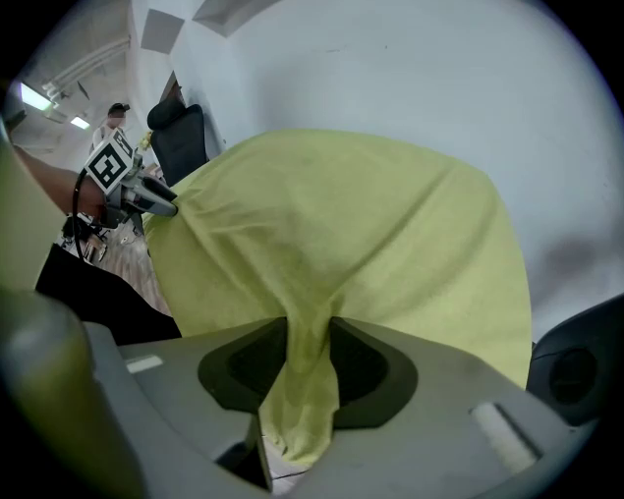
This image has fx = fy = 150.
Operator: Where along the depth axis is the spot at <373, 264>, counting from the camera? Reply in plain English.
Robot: The picture puts the spot at <373, 264> at a depth of 138 millimeters.
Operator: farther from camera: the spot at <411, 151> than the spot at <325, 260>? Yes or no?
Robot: Yes
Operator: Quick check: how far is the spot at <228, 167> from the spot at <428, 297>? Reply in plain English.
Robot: A straight line from the spot at <228, 167> to the spot at <428, 297> would be 477 millimeters long.
